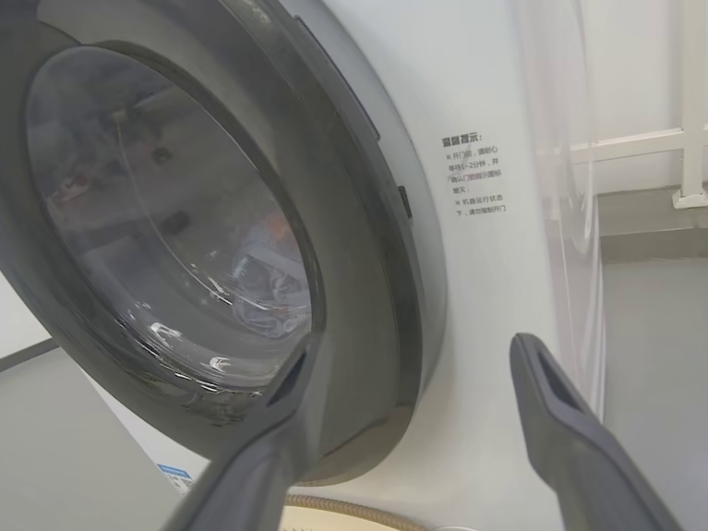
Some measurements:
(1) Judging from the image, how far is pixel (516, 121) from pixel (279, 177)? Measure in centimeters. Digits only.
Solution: 13.3
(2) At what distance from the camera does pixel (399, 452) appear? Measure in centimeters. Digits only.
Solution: 41.5
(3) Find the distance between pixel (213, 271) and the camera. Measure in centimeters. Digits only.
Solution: 54.3
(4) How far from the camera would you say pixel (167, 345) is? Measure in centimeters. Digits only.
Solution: 50.9
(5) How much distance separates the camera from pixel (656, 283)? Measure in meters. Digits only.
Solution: 0.905
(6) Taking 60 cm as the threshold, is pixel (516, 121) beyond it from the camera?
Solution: No.
